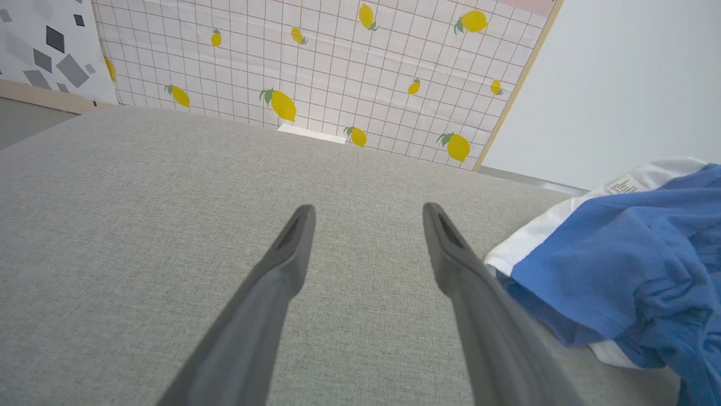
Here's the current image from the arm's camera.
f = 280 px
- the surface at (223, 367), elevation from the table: 11.5 cm.
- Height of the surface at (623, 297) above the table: 4.9 cm.
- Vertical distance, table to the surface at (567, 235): 3.2 cm.
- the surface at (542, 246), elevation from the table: 2.3 cm.
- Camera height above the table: 17.7 cm.
